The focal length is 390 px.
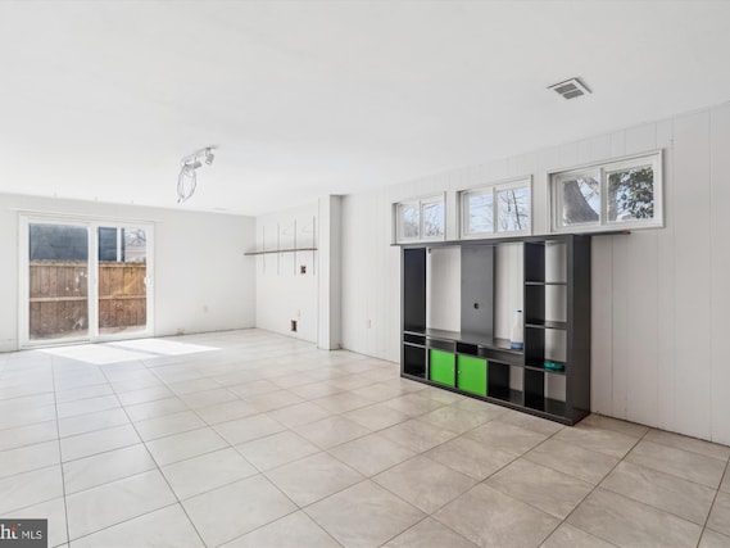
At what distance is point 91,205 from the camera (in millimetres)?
7056

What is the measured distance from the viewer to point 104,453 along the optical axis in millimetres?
2856

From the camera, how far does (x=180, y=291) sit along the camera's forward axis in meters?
8.02

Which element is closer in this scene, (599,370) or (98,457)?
(98,457)

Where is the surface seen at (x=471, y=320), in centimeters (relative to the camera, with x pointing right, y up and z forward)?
(122, -53, 447)

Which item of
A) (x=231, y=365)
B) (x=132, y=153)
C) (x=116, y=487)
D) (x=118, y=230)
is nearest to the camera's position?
(x=116, y=487)

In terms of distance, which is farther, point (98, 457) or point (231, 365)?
point (231, 365)

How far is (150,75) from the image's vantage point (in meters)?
2.50

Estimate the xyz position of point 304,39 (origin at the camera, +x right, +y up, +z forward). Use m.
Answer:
(-0.32, 1.27, 2.13)

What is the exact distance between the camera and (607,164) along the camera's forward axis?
3.53m

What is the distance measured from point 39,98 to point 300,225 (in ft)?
15.8

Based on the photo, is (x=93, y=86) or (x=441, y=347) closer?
(x=93, y=86)

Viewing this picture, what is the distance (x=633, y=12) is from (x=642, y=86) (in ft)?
3.08

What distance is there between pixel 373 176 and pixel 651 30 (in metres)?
3.38

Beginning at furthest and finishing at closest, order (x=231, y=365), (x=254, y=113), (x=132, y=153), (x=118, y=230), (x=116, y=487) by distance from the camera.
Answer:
(x=118, y=230)
(x=231, y=365)
(x=132, y=153)
(x=254, y=113)
(x=116, y=487)

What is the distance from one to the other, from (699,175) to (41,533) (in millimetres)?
4799

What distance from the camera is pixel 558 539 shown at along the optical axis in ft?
6.35

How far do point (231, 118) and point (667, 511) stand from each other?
3.94 m

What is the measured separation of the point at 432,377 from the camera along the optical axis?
4545mm

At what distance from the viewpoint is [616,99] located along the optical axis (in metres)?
2.83

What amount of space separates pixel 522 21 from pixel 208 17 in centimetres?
156

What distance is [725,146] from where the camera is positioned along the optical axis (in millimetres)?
2902

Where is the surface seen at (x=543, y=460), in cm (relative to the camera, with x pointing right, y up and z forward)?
(126, -131, 275)
